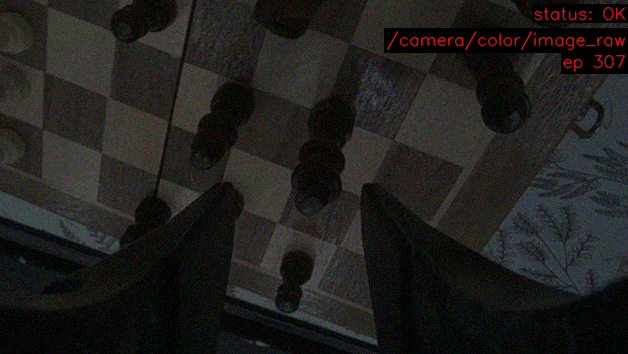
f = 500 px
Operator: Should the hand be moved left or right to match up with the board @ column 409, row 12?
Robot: Right.
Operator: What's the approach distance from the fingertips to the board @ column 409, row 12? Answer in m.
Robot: Around 0.059m.
